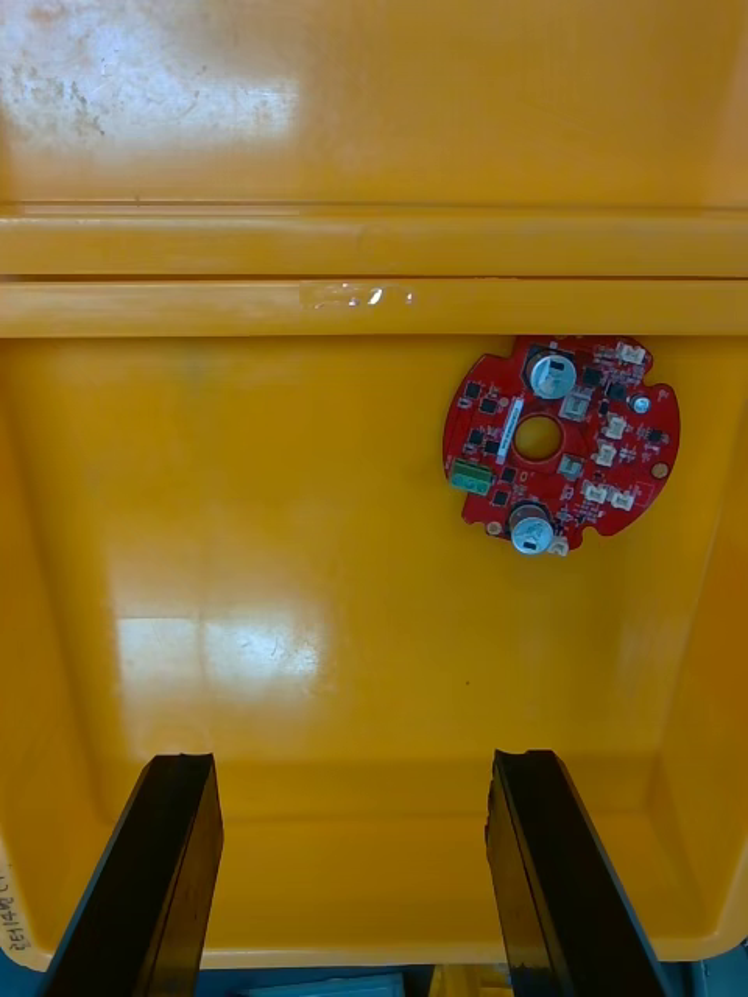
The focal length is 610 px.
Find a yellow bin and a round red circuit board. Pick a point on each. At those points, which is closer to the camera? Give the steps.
Yellow bin: pixel (237, 320), depth ≈ 17.0 cm
Round red circuit board: pixel (616, 444), depth ≈ 23.9 cm
Compare the depths: 17.0 < 23.9
Closer to the camera: yellow bin
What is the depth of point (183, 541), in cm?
26.8
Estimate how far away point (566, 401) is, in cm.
23.7
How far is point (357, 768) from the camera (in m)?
0.321
